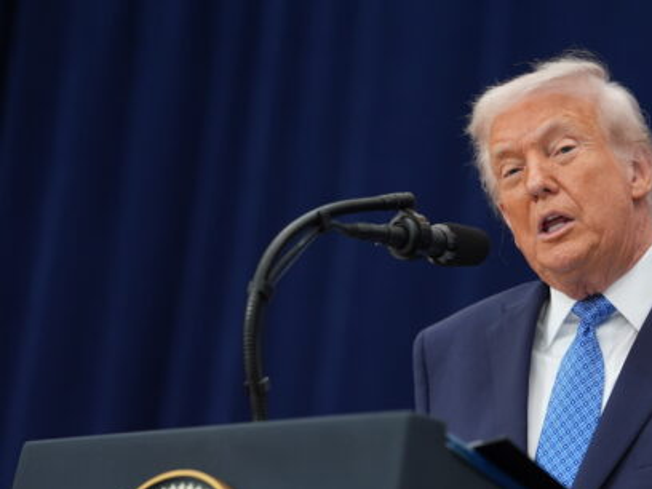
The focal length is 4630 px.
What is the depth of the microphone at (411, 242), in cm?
517.0
